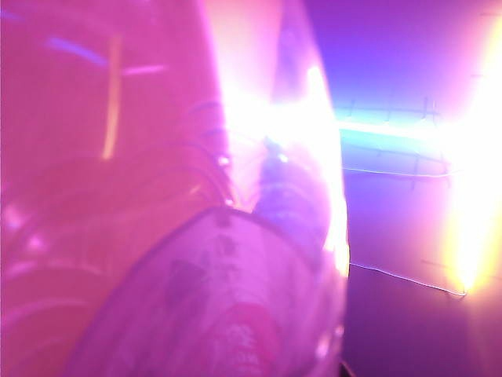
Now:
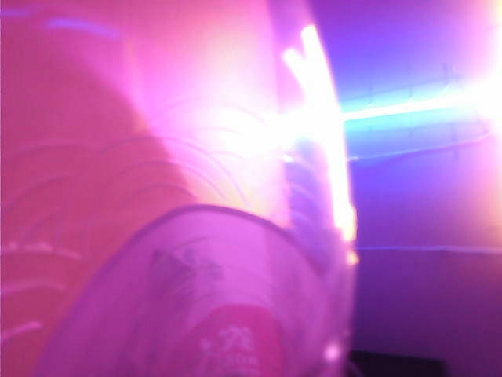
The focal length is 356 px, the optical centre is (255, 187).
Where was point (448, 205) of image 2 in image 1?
[393, 230]
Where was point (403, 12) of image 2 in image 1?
[402, 38]
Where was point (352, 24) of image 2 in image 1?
[353, 35]
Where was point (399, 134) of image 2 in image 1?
[368, 153]
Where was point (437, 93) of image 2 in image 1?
[412, 124]
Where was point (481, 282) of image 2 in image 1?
[405, 307]
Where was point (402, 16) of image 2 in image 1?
[400, 42]
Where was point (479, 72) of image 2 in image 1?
[454, 115]
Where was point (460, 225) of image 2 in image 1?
[400, 251]
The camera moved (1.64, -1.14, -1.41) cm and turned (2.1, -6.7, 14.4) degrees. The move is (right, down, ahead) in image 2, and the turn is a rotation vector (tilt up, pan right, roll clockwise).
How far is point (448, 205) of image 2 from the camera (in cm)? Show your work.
Match in image 1: (393, 230)
Lens distortion: small
Corrected for the turn = (393, 230) rotated by (-2.1, 6.7, -14.4) degrees = (452, 203)
Shift in x = 452 - 448 = 4 px, too small to triangulate
Depth ≈ 155.2 cm
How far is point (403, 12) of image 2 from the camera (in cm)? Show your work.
Match in image 1: (402, 38)
Lens distortion: small
Corrected for the turn = (402, 38) rotated by (-2.1, 6.7, -14.4) degrees = (407, 8)
Shift in x = 407 - 403 = 4 px, too small to triangulate
Depth ≈ 158.4 cm
